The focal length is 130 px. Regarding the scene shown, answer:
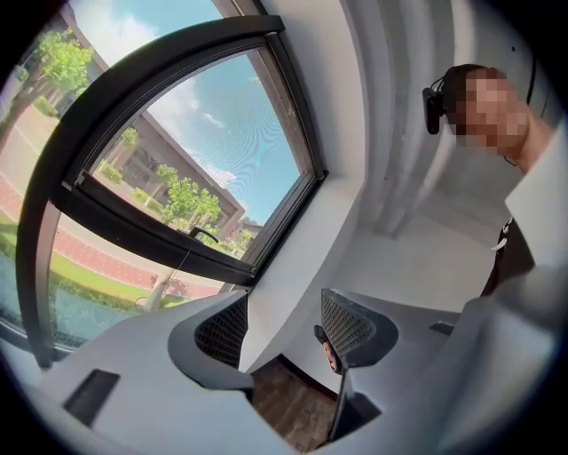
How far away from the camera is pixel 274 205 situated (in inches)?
30.04

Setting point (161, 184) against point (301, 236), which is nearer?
point (161, 184)

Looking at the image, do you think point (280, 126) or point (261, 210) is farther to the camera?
point (261, 210)

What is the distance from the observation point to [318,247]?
66.0cm

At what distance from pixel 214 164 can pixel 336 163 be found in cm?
62.2

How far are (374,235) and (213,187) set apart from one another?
1640 millimetres

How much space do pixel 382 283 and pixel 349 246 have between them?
0.538 meters

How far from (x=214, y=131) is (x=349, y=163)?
0.642 meters

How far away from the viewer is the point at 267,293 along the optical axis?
641mm

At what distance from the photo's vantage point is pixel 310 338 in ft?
3.705

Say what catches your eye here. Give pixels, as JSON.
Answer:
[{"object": "handle", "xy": [200, 230]}]

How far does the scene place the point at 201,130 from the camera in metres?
0.336

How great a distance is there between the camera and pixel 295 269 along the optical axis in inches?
25.65

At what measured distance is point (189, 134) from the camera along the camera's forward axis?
31.8 centimetres

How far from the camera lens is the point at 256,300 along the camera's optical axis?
2.114ft

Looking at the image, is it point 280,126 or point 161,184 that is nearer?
point 161,184

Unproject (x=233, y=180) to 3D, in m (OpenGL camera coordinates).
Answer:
(-0.198, 0.190, -0.514)

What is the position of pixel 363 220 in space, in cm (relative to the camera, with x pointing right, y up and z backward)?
(86.7, 7.1, -131.0)
